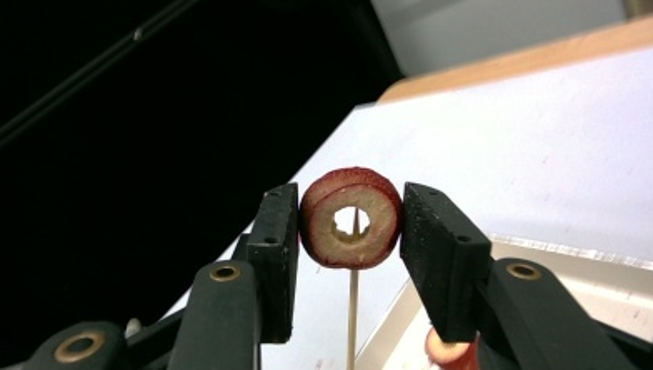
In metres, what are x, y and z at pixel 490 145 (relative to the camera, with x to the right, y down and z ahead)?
(0.151, -0.036, 0.337)

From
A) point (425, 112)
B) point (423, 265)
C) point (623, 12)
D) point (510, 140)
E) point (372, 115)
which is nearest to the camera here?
point (423, 265)

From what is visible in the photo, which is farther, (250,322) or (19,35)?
(19,35)

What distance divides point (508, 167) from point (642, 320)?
0.15 meters

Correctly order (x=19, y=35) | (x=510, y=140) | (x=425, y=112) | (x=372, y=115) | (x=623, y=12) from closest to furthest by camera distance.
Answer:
(x=510, y=140)
(x=425, y=112)
(x=372, y=115)
(x=19, y=35)
(x=623, y=12)

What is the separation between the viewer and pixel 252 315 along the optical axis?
6.0 cm

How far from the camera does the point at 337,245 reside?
97 mm

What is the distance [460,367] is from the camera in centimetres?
18.7

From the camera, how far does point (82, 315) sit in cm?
119.7

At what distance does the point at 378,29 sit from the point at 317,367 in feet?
5.36

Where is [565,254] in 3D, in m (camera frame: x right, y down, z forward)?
(0.130, 0.038, 0.198)

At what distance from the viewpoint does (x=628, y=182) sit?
0.745 ft

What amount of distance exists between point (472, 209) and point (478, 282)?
0.23 m

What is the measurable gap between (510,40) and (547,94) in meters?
1.35

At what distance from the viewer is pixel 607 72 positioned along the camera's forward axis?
0.32 metres

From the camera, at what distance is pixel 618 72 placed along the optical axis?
30.7 cm

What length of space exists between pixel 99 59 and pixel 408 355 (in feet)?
4.33

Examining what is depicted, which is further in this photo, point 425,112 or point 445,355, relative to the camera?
point 425,112

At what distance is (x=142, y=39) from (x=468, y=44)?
4.272ft

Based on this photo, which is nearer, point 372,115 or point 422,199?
point 422,199

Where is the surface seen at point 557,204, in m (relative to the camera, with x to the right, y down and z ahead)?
(0.156, 0.013, 0.247)

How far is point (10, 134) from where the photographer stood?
3.479ft

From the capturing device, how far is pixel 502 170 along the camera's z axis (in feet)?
0.99
